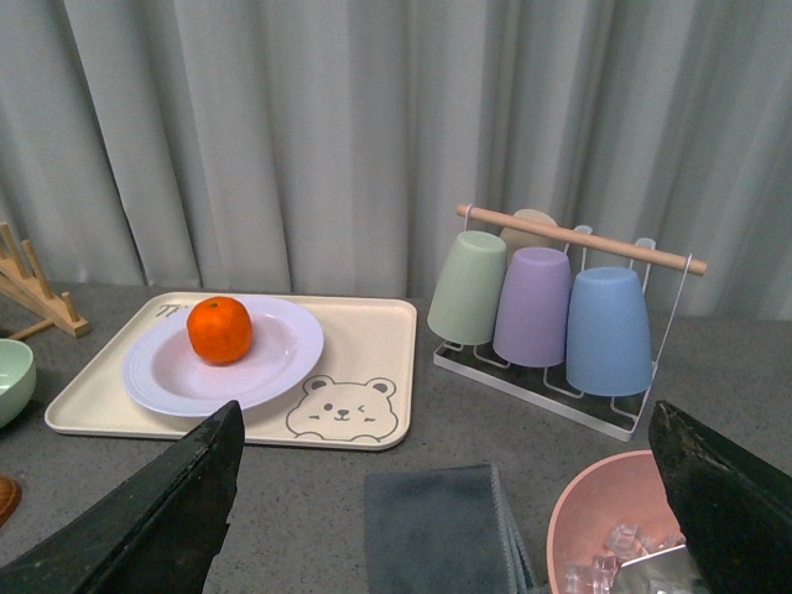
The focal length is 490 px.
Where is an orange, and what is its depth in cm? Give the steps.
Pixel: (218, 321)
Endpoints: (212, 297), (228, 363)
Size in the image = sqrt((228 - 212)^2 + (363 - 297)^2) = 68 px
Physical size ≈ 8.1 cm
Distance = focal length * physical size / size in the image = 490 * 8.1 / 68 = 58.4 cm
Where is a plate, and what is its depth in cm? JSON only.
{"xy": [168, 380], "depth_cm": 57.2}
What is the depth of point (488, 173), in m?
0.658
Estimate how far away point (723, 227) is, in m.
0.648
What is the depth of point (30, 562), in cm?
6.1
